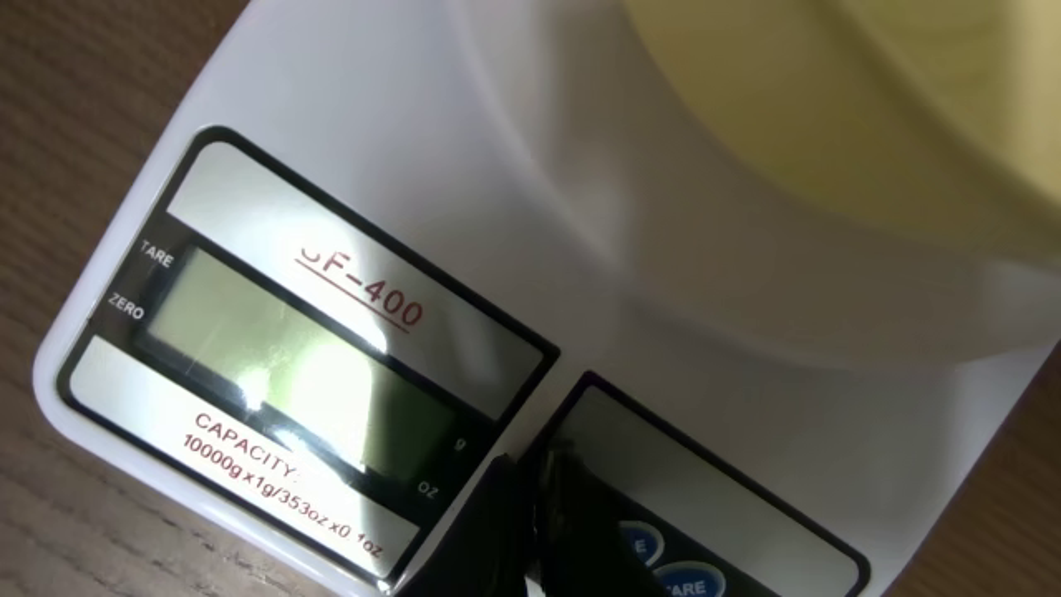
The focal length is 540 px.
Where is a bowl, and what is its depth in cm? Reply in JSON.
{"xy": [862, 116], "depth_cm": 8.5}
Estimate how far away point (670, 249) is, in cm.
8.3
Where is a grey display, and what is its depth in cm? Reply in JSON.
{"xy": [299, 347], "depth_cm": 9.0}
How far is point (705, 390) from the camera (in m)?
0.093
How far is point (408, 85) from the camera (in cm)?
8.4
